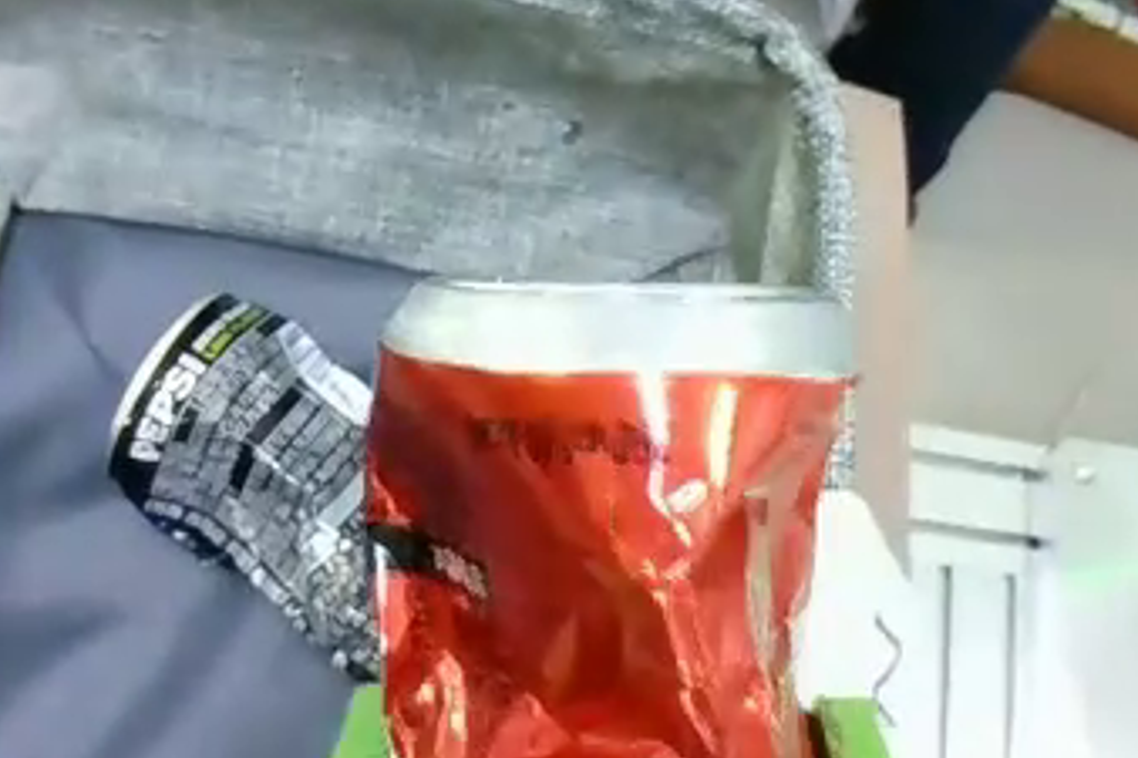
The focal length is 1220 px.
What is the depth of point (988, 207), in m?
1.384
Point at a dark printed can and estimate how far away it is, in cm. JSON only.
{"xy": [240, 426], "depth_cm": 26.4}
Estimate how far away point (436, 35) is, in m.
0.279
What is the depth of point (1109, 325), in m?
1.358
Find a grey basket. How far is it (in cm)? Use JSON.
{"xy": [314, 65], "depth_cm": 29.2}
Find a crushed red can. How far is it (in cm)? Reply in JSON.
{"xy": [600, 459], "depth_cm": 10.7}
